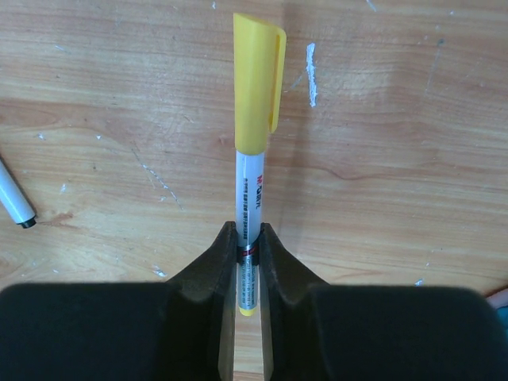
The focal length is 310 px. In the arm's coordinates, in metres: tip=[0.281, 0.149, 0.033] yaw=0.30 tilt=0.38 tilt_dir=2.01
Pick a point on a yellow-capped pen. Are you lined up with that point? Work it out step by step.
Yellow-capped pen: at (248, 198)
Going straight down, the gripper lands at: (241, 208)
Error right in the picture ≈ 0.006 m
Error up in the picture ≈ 0.030 m
Picture right, in the arm's axes = (cos(yaw), sin(yaw)) = (cos(0.30), sin(0.30)) = (0.955, 0.296)
Picture up, in the arm's axes = (-sin(yaw), cos(yaw)) = (-0.296, 0.955)
Move = error right × picture right + error up × picture up = 0.006 × (0.955, 0.296) + 0.030 × (-0.296, 0.955) = (-0.003, 0.030) m
New position = tip + move = (0.281, 0.149) + (-0.003, 0.030) = (0.278, 0.179) m
Distance to move = √((-0.003)² + 0.030²) = 0.030 m
Lined up (within 0.02 m)? 0.030 ≥ 0.02, so no
